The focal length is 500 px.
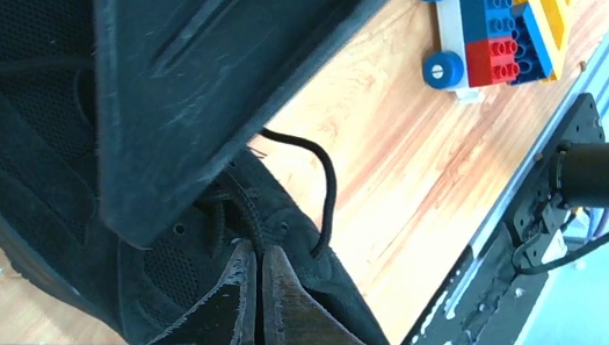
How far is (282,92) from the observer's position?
104 mm

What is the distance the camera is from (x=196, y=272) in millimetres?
176

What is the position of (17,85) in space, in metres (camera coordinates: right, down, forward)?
(-0.095, -0.029, 0.160)

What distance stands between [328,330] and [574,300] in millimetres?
567

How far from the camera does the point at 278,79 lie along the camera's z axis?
10.5 cm

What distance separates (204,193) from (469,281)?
326mm

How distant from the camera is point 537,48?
0.43m

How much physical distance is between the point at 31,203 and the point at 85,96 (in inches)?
1.70

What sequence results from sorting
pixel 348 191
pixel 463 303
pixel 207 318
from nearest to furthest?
pixel 207 318 < pixel 348 191 < pixel 463 303

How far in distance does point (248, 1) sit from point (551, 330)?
538 millimetres

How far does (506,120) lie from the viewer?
46.8cm

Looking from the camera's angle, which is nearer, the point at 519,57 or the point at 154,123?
the point at 154,123

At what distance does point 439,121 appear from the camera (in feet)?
1.32

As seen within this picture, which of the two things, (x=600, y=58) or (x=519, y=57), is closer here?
(x=519, y=57)

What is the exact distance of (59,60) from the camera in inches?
6.34

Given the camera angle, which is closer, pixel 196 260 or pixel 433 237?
pixel 196 260

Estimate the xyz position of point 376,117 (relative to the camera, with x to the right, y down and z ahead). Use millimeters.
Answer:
(49, -38, 358)

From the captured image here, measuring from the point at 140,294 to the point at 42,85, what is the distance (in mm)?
81

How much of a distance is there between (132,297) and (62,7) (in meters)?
0.10

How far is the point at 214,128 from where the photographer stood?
4.05 inches

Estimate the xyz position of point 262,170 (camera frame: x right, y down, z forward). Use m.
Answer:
(-0.016, -0.001, 0.192)

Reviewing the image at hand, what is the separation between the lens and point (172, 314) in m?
0.18

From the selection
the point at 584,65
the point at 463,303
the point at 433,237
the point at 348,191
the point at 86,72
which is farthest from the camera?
the point at 584,65
